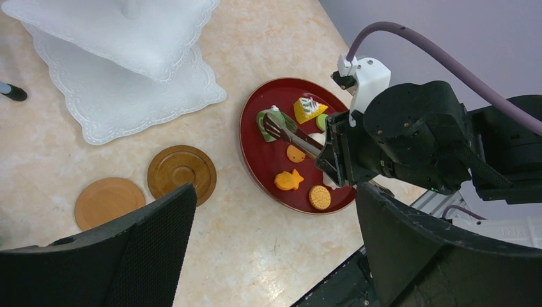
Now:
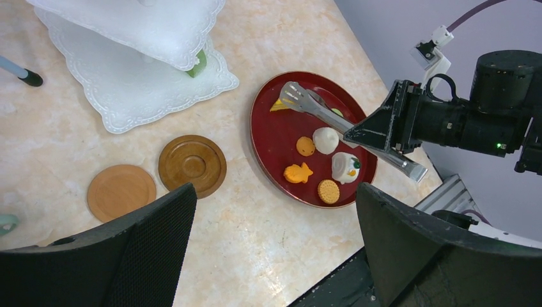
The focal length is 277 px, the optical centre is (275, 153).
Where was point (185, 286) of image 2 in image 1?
[177, 298]
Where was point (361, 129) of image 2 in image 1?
moved
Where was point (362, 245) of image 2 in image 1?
[356, 249]
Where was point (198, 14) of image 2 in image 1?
[183, 25]
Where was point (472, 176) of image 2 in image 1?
hidden
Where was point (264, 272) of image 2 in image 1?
[256, 281]
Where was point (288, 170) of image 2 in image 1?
[279, 177]
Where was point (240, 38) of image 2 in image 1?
[228, 46]
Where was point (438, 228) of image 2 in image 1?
on the gripper
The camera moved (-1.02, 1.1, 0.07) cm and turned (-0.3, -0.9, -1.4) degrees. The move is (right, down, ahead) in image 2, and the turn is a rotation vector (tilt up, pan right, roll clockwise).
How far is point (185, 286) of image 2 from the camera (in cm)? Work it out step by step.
In image 1: (177, 298)
Lens distortion: small
With the camera's turn undone = (177, 298) rotated by (0.3, 0.9, 1.4) degrees = (179, 293)
Disparity in y = 293 - 286 = 7 px, too small to triangulate
Estimated depth ≈ 39.9 cm
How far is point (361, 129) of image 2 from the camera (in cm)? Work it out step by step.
In image 1: it moved, so can't triangulate
Estimated depth ≈ 42.2 cm
